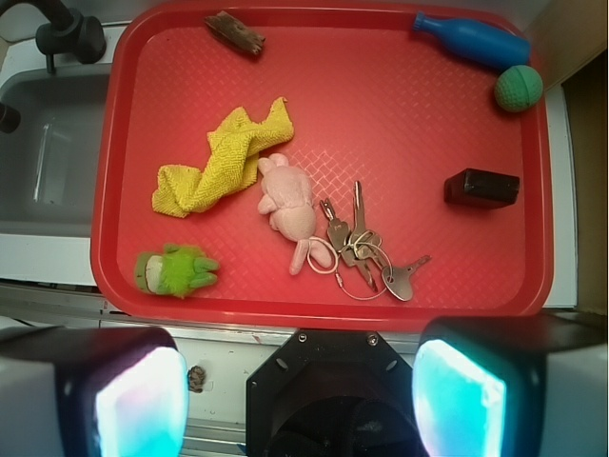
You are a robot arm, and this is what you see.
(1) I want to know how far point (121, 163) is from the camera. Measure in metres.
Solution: 0.291 m
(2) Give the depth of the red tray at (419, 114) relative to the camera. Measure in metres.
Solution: 0.286 m
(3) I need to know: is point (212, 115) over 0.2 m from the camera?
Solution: yes
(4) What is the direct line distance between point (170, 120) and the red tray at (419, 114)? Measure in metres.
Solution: 0.234 m
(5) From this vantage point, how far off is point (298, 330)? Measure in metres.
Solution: 0.265 m
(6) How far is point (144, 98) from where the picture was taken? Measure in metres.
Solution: 0.298 m
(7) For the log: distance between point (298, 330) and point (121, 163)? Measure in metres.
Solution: 0.225 m
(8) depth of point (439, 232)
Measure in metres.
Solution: 0.277 m
